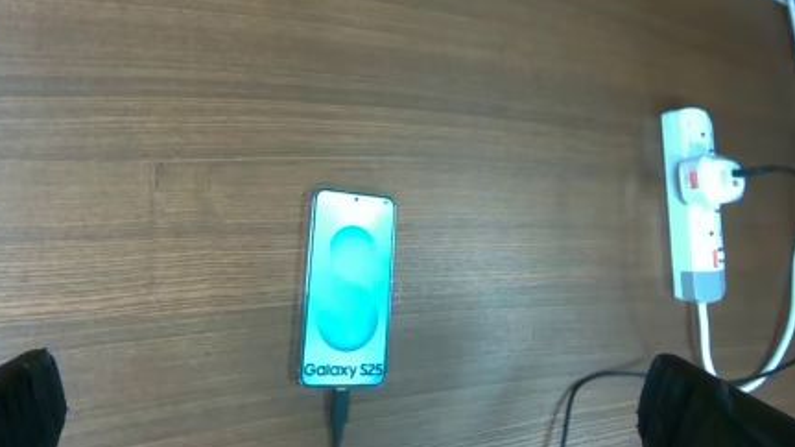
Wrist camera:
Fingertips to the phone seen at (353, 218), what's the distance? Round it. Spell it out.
thirty-seven centimetres

